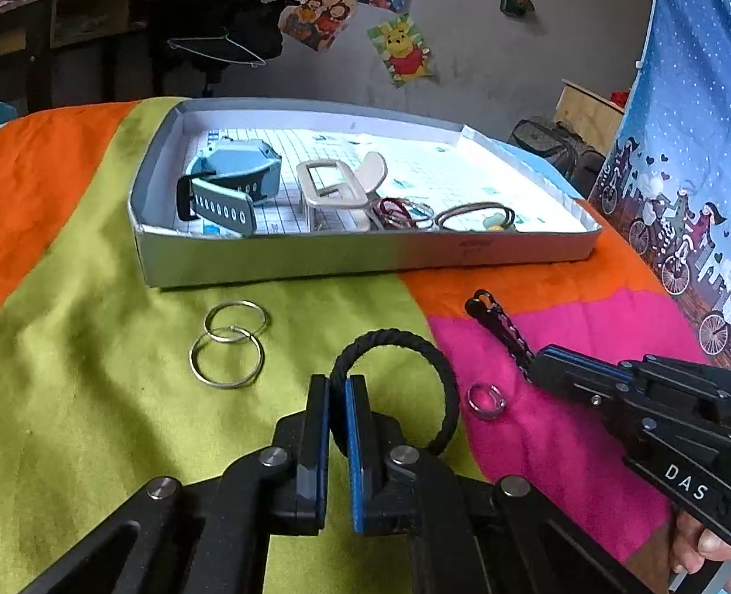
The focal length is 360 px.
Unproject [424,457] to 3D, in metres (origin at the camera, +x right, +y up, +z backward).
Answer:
(0.015, -0.038, -0.079)

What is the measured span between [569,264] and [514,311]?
4.13 inches

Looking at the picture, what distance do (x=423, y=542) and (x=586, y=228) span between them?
31.2 cm

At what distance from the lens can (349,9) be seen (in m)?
1.407

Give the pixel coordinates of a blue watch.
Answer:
(230, 186)

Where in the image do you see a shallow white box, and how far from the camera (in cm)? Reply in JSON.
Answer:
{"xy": [341, 256], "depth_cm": 18.2}

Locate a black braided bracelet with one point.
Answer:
(419, 346)

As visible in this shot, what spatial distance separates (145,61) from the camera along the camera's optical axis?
4.296 feet

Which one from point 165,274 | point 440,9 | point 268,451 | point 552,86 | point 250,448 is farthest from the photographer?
point 552,86

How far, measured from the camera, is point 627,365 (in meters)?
0.149

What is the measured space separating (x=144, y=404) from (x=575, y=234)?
293mm

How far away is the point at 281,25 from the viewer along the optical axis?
1401 mm

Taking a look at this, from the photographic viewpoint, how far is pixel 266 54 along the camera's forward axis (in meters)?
1.111

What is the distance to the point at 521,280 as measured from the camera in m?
0.240

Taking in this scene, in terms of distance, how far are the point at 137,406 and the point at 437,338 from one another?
0.144 m

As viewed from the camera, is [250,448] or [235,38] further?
[235,38]

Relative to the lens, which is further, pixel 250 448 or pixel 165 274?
pixel 165 274

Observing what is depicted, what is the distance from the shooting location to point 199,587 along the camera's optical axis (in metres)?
0.038

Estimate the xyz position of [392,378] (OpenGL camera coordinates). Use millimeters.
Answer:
(12, -36, -157)

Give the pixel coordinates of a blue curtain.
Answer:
(721,92)

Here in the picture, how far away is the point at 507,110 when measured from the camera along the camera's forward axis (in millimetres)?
1958
